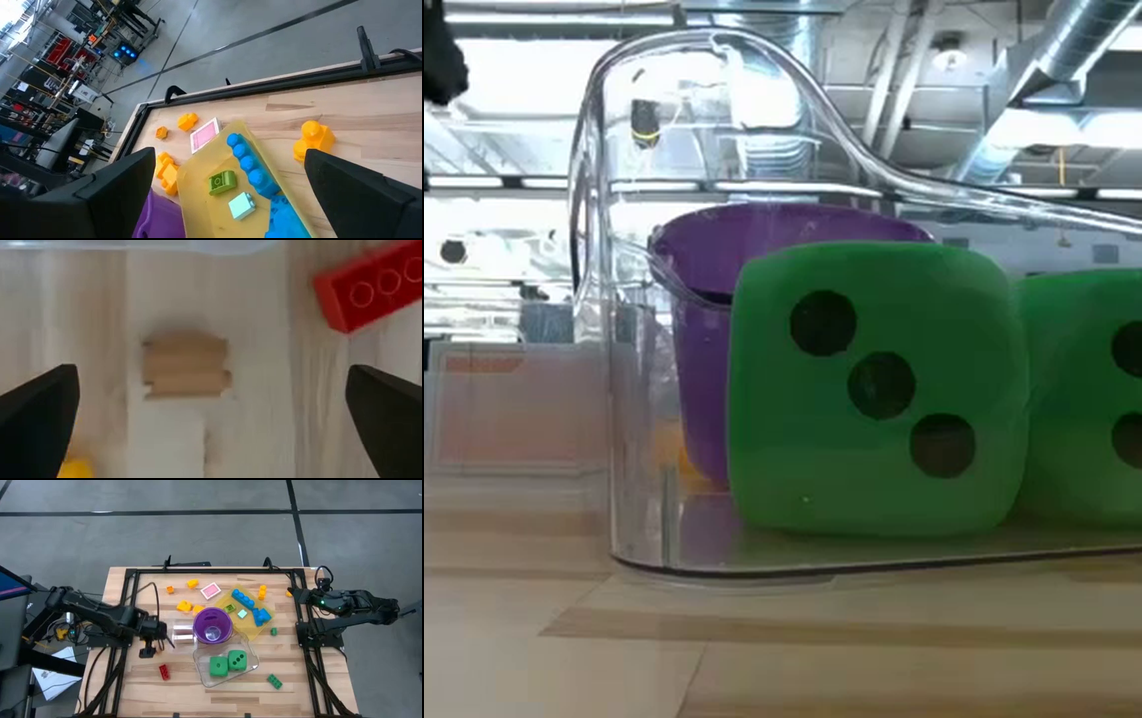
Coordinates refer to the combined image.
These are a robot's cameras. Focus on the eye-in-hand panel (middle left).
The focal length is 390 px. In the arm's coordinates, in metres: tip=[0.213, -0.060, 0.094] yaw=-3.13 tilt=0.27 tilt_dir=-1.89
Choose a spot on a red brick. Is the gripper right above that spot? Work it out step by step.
Red brick: pixel (383, 280)
Spot straight below the gripper: (183, 333)
Offset right in the image ≈ 0.104 m
Offset up in the image ≈ 0.029 m
Image right, in the arm's axes = (cos(yaw), sin(yaw)) = (cos(-3.13), sin(-3.13)) = (-1.000, -0.012)
Image up, in the arm's axes = (-sin(yaw), cos(yaw)) = (0.012, -1.000)
Move = offset right × image right + offset up × image up = 0.104 × (-1.000, -0.012) + 0.029 × (0.012, -1.000) = (-0.104, -0.030) m
New position = tip + move = (0.213, -0.060) + (-0.104, -0.030) = (0.109, -0.090) m
Length of the move = √((-0.104)² + (-0.030)²) = 0.108 m
Lined up (within 0.02 m)? 0.108 ≥ 0.02, so no
